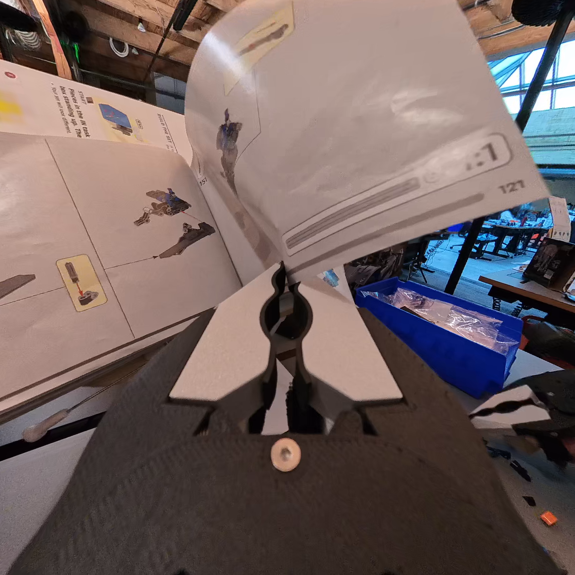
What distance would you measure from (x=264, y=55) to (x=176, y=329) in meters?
0.17

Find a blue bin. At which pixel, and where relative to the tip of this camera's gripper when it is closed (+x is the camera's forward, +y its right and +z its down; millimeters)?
(435, 351), offset (300, 277, 136)

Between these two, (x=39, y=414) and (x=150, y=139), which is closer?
(x=150, y=139)

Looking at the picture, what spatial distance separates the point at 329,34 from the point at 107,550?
0.558ft

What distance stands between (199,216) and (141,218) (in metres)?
0.05

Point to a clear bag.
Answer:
(451, 317)

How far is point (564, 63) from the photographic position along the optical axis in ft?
15.69

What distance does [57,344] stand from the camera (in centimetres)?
14.4

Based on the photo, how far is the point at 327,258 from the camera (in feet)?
0.35

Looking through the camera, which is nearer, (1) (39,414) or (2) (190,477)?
(2) (190,477)

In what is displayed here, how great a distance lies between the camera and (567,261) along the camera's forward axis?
134.8 centimetres

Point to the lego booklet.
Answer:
(93, 249)

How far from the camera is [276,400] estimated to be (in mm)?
363

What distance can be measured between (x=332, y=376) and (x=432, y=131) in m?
0.09

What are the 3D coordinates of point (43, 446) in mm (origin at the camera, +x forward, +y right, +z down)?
(271, -274, 179)

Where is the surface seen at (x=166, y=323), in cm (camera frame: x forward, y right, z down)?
(17.2, -8.6, 2.6)

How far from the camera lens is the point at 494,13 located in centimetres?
290.9

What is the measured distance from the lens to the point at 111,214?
188mm

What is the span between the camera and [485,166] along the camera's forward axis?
79 mm

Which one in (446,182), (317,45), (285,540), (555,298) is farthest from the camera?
(555,298)
